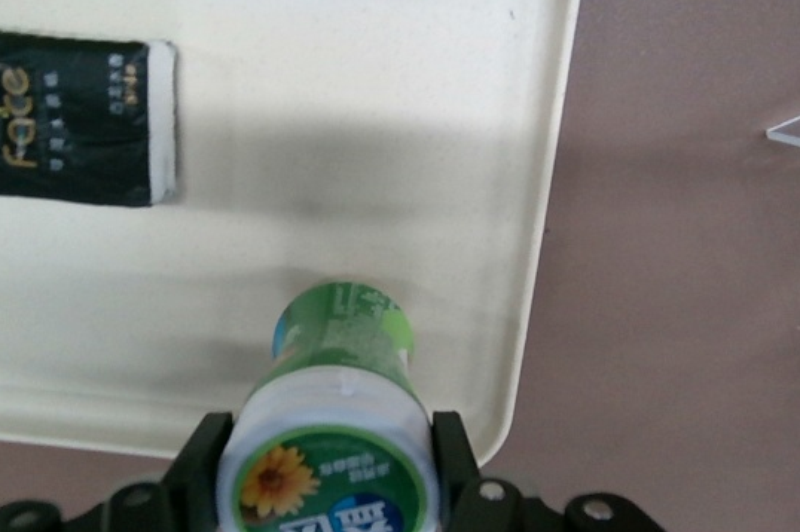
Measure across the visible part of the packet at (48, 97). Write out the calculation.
Physical size ≈ 5.2 cm
Edges: (39, 198), (54, 37)
Apparent size = √((54 - 39)² + (198 - 37)²) = 162 px
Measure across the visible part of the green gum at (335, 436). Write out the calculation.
Physical size ≈ 4.9 cm
Edges: (222, 454), (428, 423)
Apparent size = √((428 - 222)² + (454 - 423)²) = 208 px
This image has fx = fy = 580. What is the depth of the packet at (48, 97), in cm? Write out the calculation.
Depth = focal length · physical size / apparent size = 580 · 5.2 / 162 = 18.6 cm
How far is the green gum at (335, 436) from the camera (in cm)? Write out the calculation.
Depth = focal length · physical size / apparent size = 580 · 4.9 / 208 = 13.7 cm
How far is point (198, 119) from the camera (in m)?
0.205
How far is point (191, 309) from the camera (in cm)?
22.8
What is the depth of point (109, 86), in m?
0.175
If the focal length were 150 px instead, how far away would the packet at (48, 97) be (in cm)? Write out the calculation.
Depth = focal length · physical size / apparent size = 150 · 5.2 / 162 = 4.8 cm
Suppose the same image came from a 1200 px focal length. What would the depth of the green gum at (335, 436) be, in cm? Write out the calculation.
Depth = focal length · physical size / apparent size = 1200 · 4.9 / 208 = 28.3 cm
